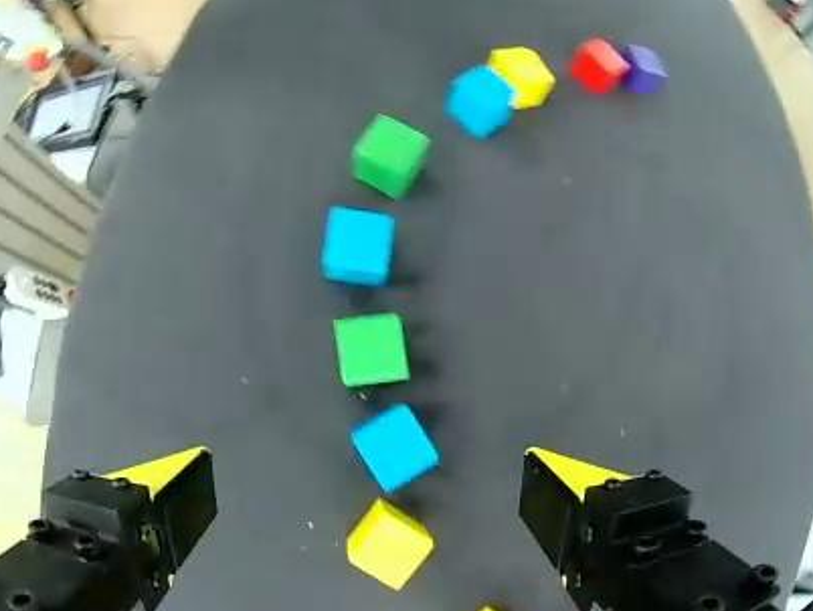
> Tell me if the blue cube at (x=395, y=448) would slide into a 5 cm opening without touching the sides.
Yep.
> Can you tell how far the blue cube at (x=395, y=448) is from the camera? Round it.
I'd say 7 in.
